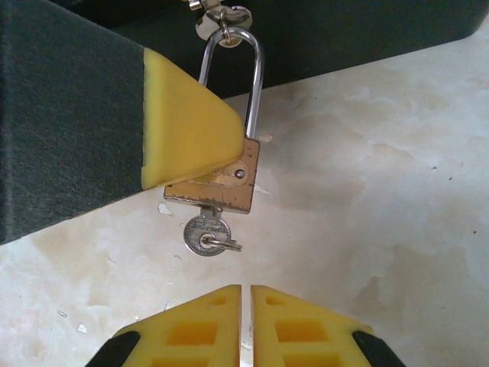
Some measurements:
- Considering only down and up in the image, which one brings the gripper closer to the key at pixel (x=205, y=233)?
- Up
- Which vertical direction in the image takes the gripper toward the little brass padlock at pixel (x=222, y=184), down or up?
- Up
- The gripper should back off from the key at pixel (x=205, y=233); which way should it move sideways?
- Right
